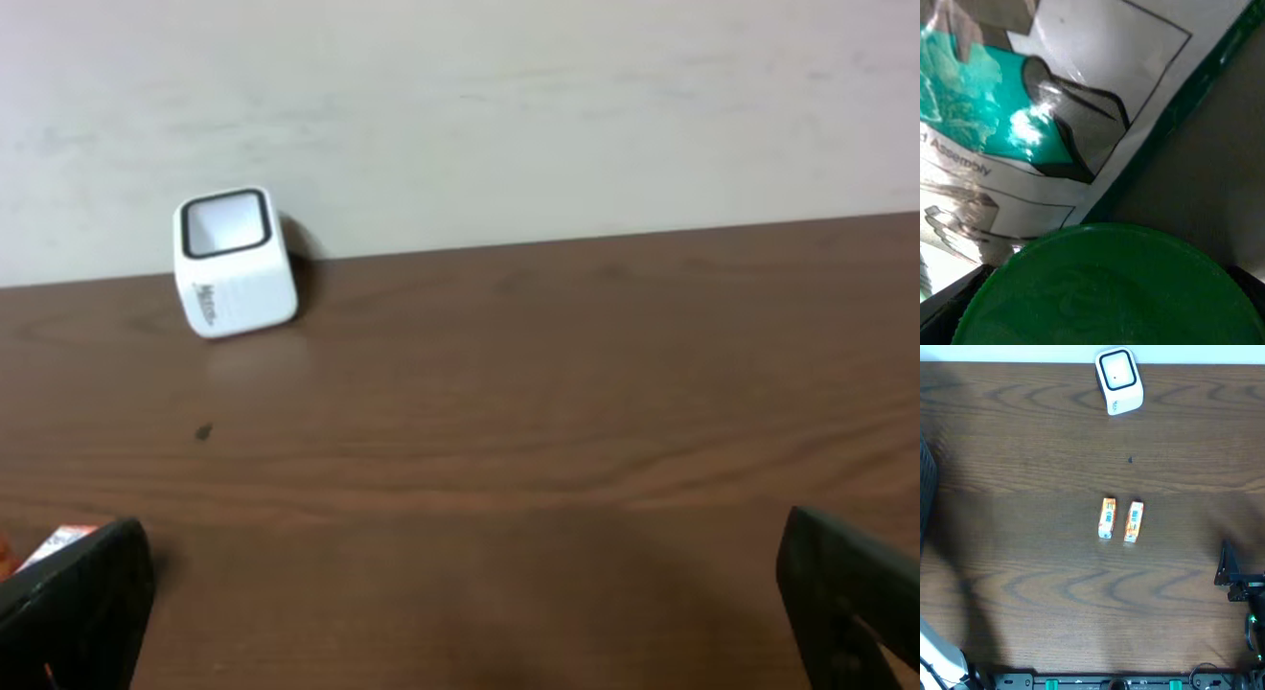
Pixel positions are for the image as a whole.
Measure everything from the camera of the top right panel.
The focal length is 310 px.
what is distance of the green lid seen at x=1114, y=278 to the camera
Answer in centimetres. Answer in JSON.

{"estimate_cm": 7.0}

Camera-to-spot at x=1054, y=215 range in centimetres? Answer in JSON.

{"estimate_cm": 7.8}

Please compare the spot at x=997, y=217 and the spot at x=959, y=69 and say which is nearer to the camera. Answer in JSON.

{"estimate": "spot at x=959, y=69"}

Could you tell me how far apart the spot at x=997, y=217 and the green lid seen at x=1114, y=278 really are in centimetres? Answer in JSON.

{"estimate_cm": 3.2}

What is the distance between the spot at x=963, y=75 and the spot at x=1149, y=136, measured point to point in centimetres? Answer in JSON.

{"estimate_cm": 3.6}

